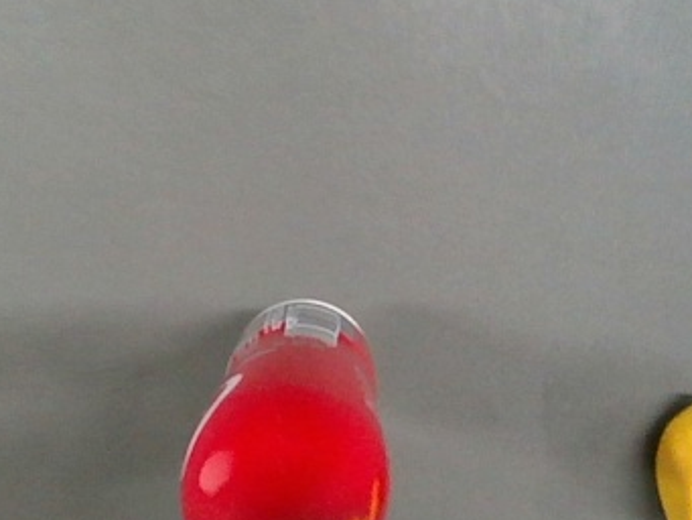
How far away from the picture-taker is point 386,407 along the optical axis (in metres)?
0.368

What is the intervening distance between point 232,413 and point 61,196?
213mm

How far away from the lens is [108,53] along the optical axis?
34.2 cm

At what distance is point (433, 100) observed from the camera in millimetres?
350

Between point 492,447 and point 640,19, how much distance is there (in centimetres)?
20.2

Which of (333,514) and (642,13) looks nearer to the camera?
(333,514)

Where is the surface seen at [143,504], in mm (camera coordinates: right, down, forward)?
(-99, 119, 369)

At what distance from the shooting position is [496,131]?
353 millimetres

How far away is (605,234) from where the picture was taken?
0.360 metres

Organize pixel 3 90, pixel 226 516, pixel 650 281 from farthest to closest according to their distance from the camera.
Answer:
pixel 650 281 → pixel 3 90 → pixel 226 516

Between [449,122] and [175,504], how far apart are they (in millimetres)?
220

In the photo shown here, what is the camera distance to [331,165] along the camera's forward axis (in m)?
0.352

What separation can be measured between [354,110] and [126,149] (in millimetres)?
102

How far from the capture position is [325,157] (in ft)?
1.151

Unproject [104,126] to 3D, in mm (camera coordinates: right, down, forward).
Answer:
(-107, -58, 345)

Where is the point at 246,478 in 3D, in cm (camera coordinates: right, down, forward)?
(-2.0, 4.3, 15.2)

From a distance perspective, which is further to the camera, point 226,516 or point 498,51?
point 498,51

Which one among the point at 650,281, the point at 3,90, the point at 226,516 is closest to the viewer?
the point at 226,516

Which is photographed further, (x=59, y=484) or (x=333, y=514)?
(x=59, y=484)

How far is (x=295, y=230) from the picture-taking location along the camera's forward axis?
355 mm

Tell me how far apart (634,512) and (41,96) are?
1.112 ft

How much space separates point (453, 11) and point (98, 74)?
156mm

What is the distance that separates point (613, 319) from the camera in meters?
0.366
